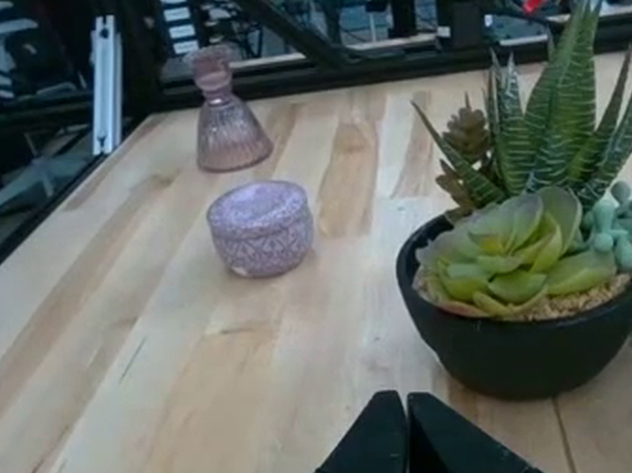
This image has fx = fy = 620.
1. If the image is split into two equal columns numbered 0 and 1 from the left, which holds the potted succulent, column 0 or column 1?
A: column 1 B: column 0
A
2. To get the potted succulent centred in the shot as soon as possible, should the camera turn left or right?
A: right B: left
A
